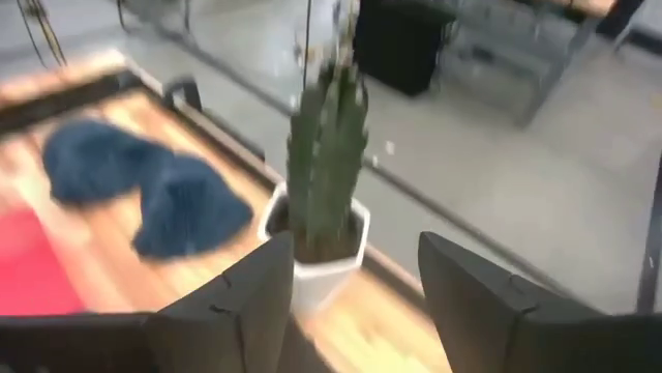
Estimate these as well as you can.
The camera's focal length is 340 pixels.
### Is the cactus at (326,177) leftward or rightward of the gripper?
1. left 2. right
1. left

### By how much should the gripper move forward to bring its tips level with the cactus at (326,177)?
1. 187 millimeters 2. 57 millimeters 3. 104 millimeters 4. 32 millimeters
1. 187 millimeters

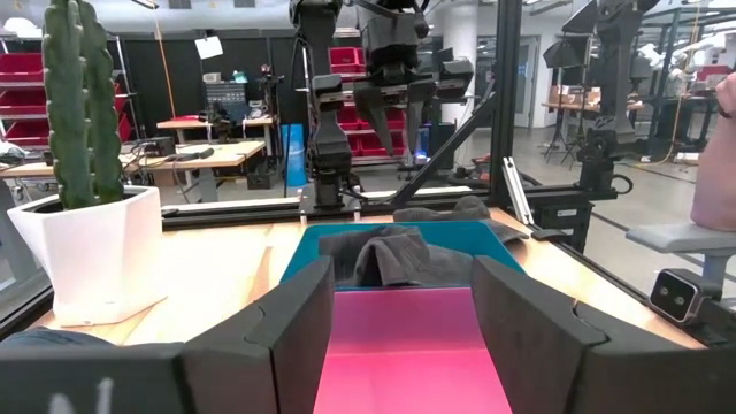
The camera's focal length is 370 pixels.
### By how much should the gripper move forward to bring its tips level with the hat at (396,253)?
1. 120 millimeters 2. 247 millimeters
2. 247 millimeters

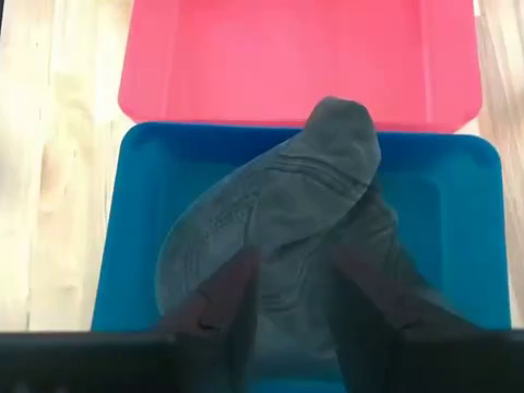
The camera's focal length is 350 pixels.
### By how much should the gripper move forward to bring its tips level with the hat at (273,218)?
1. 166 millimeters 2. 90 millimeters 3. 49 millimeters 4. 26 millimeters
4. 26 millimeters

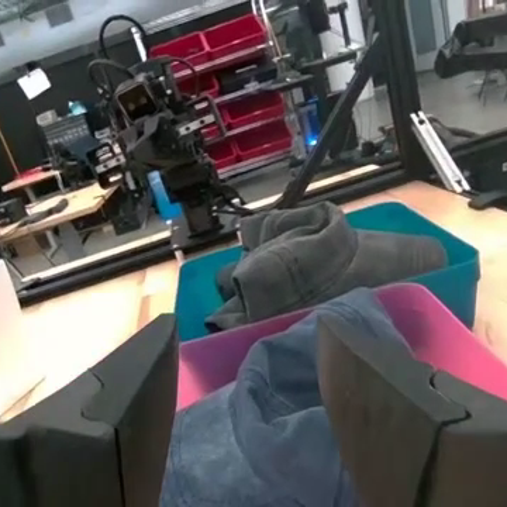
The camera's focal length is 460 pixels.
### By how much should the gripper move forward to bring its tips level with the denim hat at (275,424)?
1. 93 millimeters 2. 176 millimeters
1. 93 millimeters

